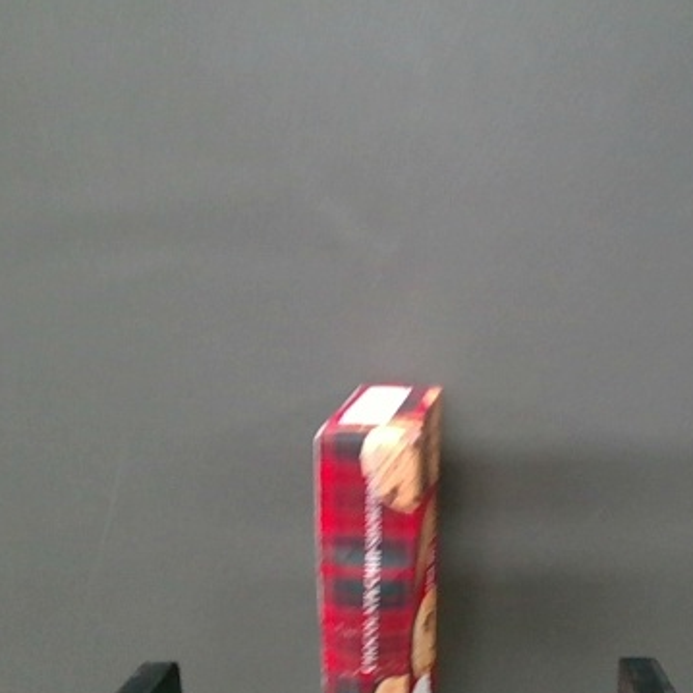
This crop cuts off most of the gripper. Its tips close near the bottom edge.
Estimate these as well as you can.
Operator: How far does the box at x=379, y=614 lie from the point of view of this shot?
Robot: Close to 319 mm.
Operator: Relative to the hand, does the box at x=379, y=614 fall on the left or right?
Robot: The box at x=379, y=614? left.
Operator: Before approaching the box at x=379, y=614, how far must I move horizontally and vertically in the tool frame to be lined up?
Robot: The gripper should go 17 mm left and 54 mm down.
